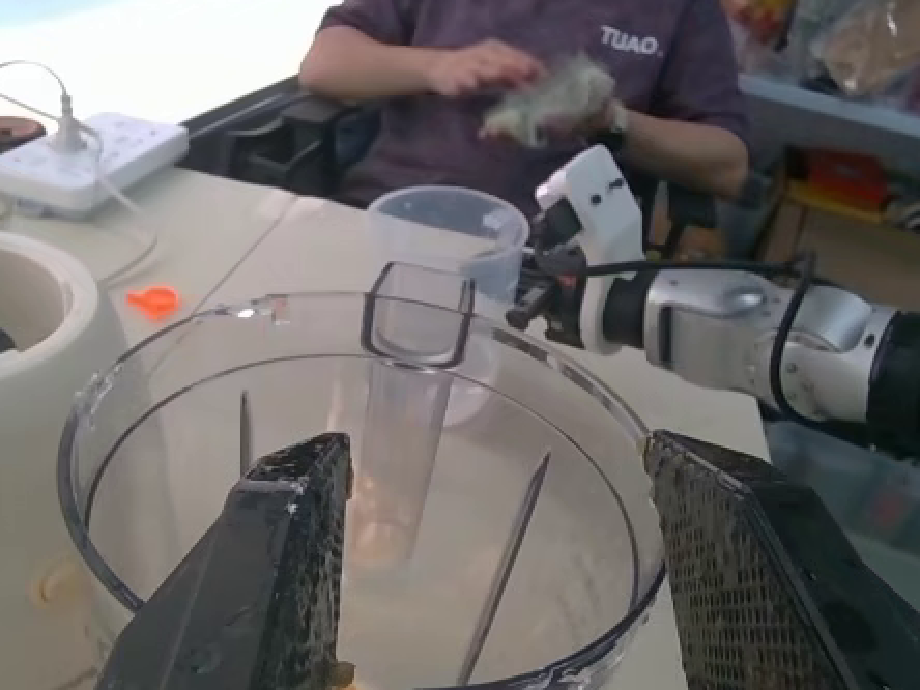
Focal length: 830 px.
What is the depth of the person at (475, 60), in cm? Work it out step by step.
True size ≈ 55.9 cm
Opposite edges: (299, 75), (730, 40)
Size in pixels = sqrt((730 - 299)^2 + (75 - 40)^2) = 432 px
Distance = focal length * true size / size in pixels = 830 * 55.9 / 432 = 107.4 cm
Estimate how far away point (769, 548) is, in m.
0.07
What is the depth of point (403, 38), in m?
1.09
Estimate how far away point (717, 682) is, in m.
0.08
